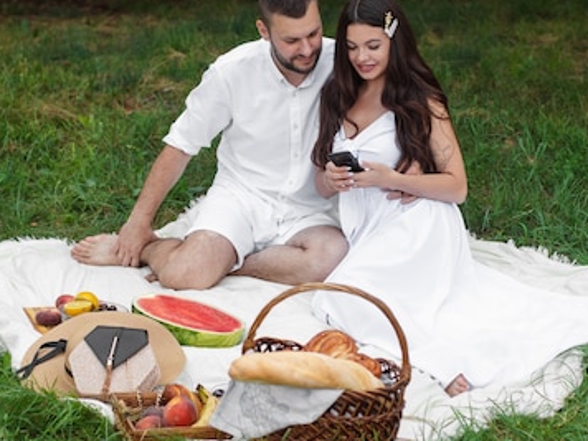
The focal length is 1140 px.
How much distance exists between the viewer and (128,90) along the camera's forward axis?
313 inches

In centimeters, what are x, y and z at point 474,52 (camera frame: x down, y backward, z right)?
(-128, -861, 138)

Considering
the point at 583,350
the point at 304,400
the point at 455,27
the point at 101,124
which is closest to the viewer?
the point at 304,400

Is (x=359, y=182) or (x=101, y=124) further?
(x=101, y=124)

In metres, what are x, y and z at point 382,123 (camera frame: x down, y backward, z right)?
(-0.43, -4.96, 0.39)

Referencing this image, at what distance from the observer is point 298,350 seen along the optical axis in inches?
150

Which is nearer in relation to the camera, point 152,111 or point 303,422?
point 303,422

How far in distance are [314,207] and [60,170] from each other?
1769 millimetres

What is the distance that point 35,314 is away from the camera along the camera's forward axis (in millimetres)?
4689

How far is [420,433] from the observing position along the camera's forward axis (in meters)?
3.84

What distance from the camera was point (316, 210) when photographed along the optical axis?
5478 millimetres

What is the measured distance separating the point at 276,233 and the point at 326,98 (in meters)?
0.73

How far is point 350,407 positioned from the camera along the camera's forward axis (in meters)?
3.51

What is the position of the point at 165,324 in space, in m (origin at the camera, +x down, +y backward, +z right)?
(0.42, -4.59, -0.51)

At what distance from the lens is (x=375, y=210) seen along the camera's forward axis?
16.5 ft

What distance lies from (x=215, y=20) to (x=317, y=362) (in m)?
6.83

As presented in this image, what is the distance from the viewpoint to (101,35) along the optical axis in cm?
973

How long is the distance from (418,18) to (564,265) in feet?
17.1

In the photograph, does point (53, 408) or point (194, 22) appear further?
point (194, 22)

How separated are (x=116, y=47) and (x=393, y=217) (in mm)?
4814

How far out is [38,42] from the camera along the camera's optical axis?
9.17 m

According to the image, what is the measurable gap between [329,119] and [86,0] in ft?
22.9

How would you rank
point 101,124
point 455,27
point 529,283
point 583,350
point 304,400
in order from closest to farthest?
1. point 304,400
2. point 583,350
3. point 529,283
4. point 101,124
5. point 455,27
